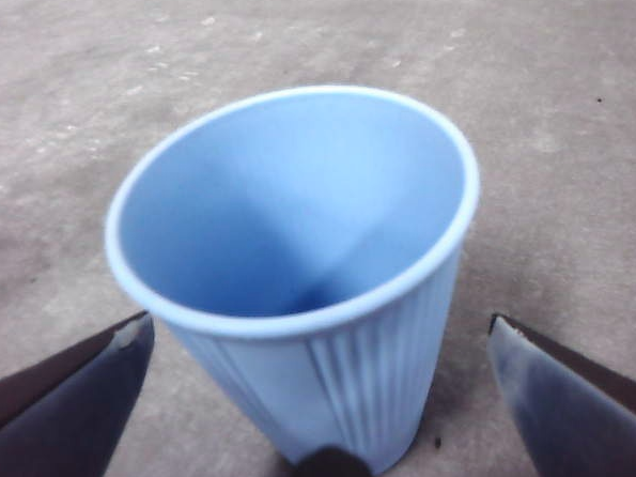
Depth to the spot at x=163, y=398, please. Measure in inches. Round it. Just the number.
8
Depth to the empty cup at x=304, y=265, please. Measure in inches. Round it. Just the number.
7
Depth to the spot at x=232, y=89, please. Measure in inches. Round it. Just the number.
15
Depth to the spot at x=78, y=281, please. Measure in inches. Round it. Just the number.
10
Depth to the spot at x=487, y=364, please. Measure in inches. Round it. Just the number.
7
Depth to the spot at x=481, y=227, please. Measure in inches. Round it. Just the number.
9
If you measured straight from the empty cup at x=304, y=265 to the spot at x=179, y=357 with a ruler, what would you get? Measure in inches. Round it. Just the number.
3
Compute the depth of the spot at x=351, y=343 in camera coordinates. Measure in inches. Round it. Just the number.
3
